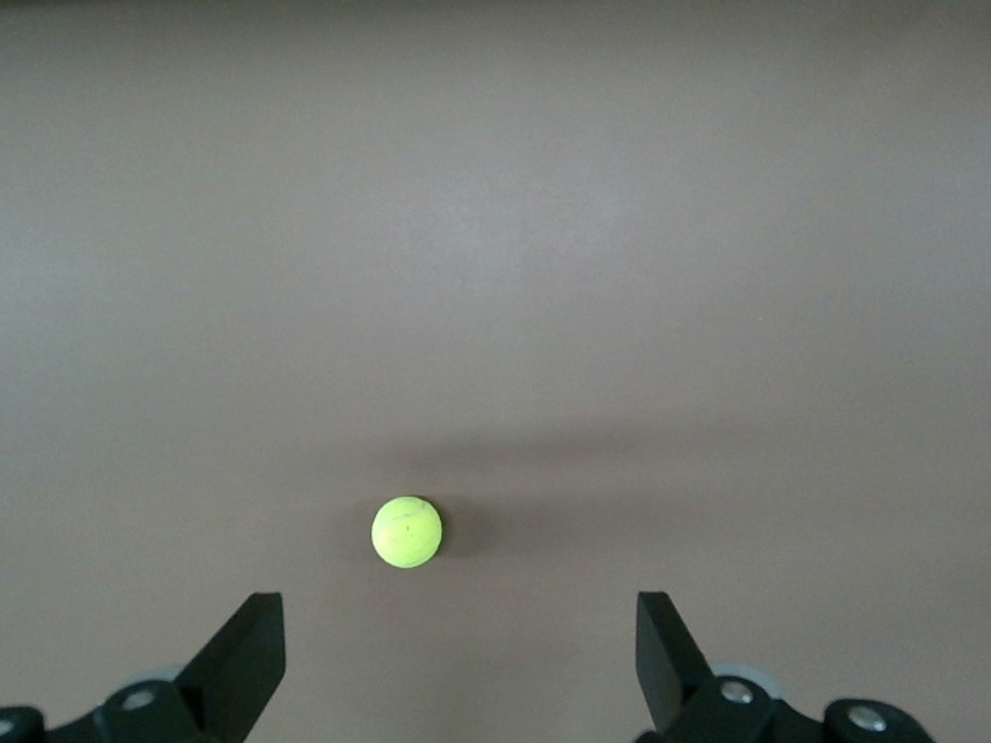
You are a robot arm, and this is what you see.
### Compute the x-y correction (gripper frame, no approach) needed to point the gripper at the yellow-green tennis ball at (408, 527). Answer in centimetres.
7.6 centimeters left / 10.9 centimeters down

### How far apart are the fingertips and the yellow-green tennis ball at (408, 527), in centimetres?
About 40.4 centimeters

